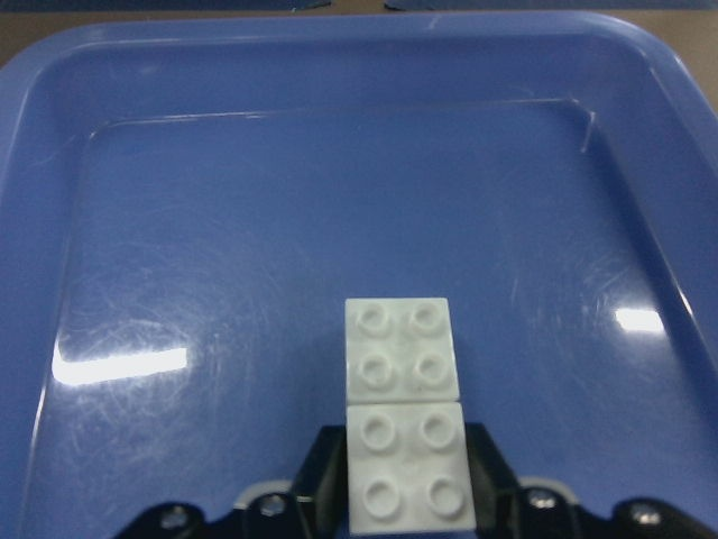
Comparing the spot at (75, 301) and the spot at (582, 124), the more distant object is the spot at (582, 124).
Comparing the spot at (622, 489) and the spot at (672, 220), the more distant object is the spot at (672, 220).
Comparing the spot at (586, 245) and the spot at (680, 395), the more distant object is the spot at (586, 245).
